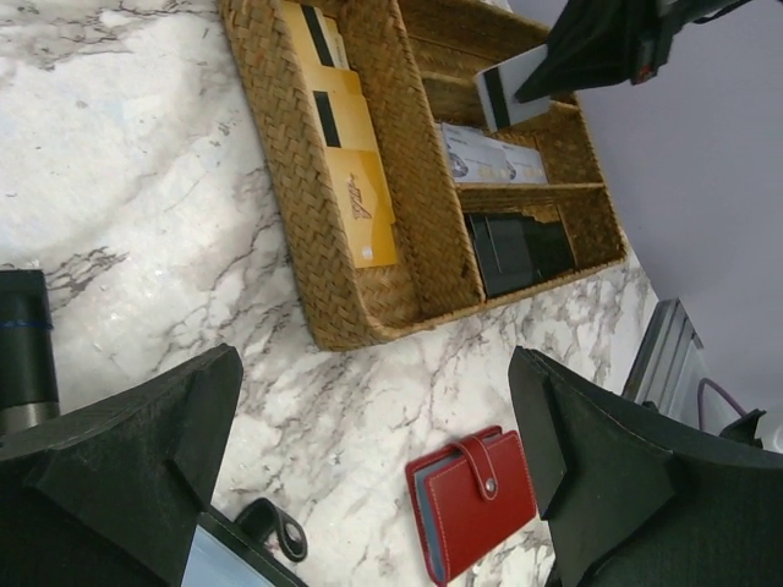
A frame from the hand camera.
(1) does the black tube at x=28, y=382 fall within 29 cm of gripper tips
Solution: Yes.
